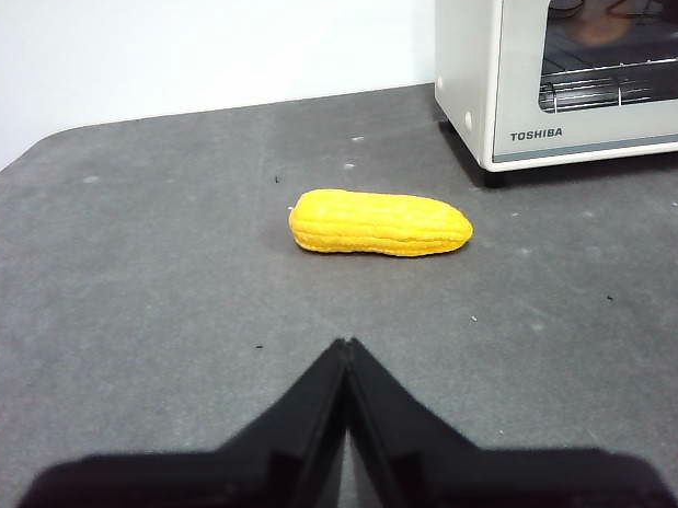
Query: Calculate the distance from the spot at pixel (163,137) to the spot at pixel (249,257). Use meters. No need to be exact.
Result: 0.35
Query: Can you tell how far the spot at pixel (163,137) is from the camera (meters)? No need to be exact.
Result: 0.66
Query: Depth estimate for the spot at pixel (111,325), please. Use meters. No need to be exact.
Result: 0.34
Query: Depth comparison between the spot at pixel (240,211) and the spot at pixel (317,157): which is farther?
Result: spot at pixel (317,157)
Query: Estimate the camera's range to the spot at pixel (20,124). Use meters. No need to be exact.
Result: 0.73
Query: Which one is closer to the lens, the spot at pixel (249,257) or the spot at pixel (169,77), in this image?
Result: spot at pixel (249,257)
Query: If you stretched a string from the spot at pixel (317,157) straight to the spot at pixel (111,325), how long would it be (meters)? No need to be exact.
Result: 0.29
